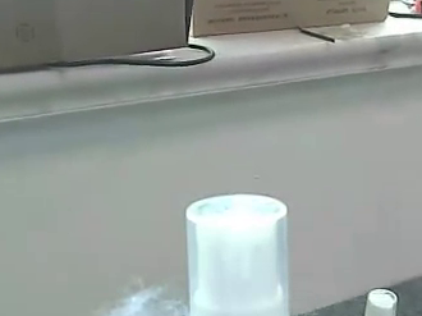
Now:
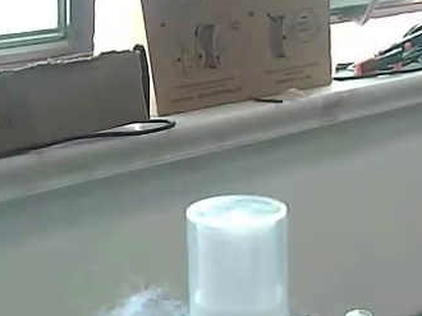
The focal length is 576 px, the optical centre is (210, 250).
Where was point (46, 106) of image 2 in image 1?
[74, 20]
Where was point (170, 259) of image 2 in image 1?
[187, 196]
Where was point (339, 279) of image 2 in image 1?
[356, 233]
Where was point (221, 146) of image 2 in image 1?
[260, 83]
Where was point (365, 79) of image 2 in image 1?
out of view
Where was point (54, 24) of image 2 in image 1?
out of view
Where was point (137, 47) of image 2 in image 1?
out of view
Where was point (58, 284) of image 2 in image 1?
[66, 211]
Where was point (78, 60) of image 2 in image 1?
out of view
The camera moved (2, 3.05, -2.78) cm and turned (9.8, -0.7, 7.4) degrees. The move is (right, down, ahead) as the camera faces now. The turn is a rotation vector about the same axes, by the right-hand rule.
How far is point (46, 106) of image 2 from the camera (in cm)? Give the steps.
In image 1: (74, 20)
Lens distortion: small
With the camera's turn undone = (74, 20) rotated by (-9.8, 0.7, -7.4) degrees = (67, 146)
Parallax in y = 146 − 106 = 40 px
Pixels from centre = 146 − 250 = -104 px
Depth = (focal length × move down − pixels from centre × move ahead) ÷ parallax = (576 × 3.05 − (-104) × (-2.78)) ÷ 40 = (1756.8 − 289.12) ÷ 40 = 1467.68 ÷ 40 = 36.7 cm
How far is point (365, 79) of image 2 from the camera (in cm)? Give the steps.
In image 1: out of view, so can't triangulate
Depth by eye ≈ 52.5 cm
